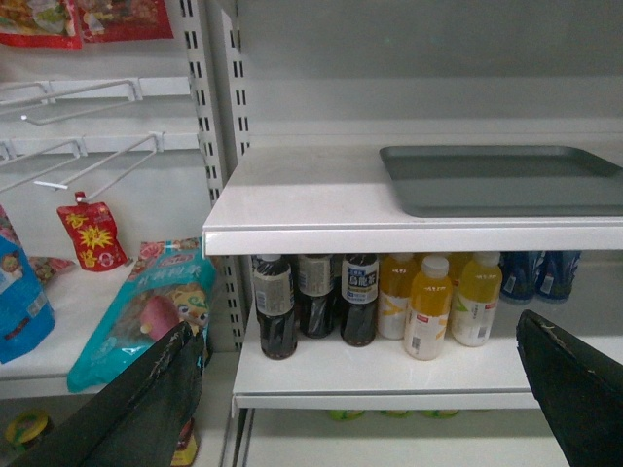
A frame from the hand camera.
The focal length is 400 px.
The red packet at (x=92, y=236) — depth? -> 79.7 cm
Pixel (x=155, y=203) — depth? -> 82.4 cm
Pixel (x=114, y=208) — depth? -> 81.8 cm
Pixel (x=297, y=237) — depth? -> 47.2 cm
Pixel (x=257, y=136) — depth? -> 75.9 cm
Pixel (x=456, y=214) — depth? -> 47.7 cm
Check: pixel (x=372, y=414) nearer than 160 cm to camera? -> yes
